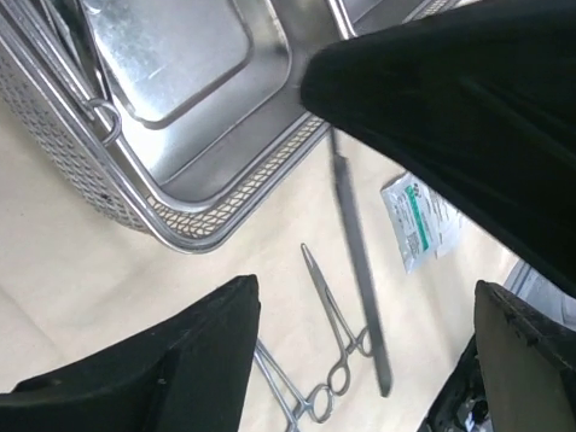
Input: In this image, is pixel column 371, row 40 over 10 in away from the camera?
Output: No.
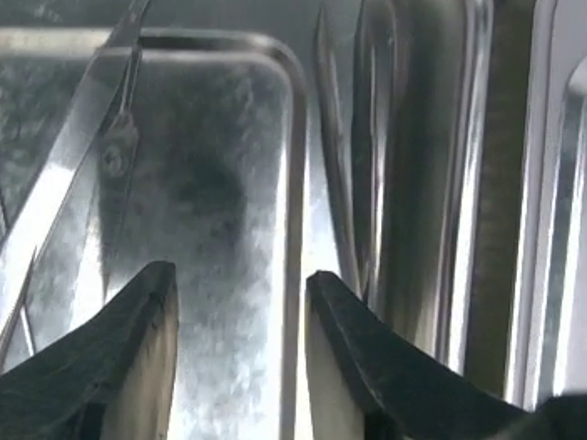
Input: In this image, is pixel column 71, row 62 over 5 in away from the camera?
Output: Yes.
